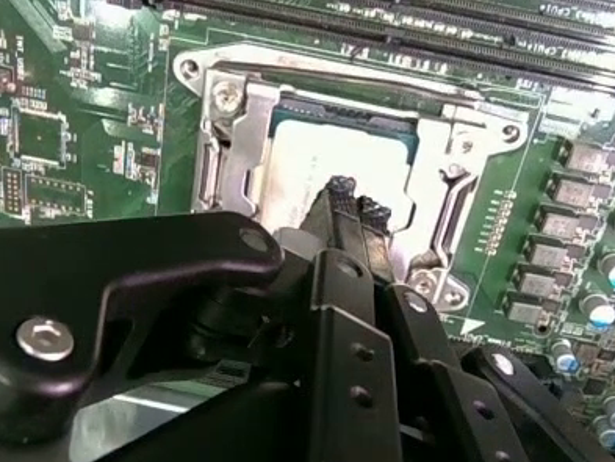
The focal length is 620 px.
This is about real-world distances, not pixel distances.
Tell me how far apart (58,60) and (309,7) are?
7.5cm

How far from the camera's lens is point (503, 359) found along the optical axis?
0.393 feet

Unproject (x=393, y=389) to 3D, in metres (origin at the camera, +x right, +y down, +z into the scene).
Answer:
(0.012, 0.022, 0.086)

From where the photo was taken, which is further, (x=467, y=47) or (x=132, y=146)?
(x=132, y=146)

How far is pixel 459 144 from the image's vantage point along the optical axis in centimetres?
17.9

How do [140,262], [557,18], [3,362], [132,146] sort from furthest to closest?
[132,146]
[557,18]
[140,262]
[3,362]

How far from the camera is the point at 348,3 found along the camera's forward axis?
16.9 centimetres

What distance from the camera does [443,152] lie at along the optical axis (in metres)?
0.18

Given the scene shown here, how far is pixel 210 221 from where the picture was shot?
110mm

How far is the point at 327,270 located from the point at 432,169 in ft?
0.26

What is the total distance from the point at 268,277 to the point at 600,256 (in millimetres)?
131

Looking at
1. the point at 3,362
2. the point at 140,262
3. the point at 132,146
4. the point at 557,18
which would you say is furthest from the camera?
the point at 132,146

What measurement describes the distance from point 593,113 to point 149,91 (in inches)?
5.01

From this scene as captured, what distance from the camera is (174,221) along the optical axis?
0.345 feet

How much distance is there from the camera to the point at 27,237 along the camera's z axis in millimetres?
85

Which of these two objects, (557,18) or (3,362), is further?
(557,18)

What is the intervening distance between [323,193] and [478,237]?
63 mm

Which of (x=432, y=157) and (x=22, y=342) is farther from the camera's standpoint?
(x=432, y=157)

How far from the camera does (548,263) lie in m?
0.19

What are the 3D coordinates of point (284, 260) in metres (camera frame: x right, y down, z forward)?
(-0.005, 0.006, 0.120)

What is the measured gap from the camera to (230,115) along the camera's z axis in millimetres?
180

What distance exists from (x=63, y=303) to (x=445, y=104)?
0.13 meters

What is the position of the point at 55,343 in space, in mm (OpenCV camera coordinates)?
(-29, 13, 70)
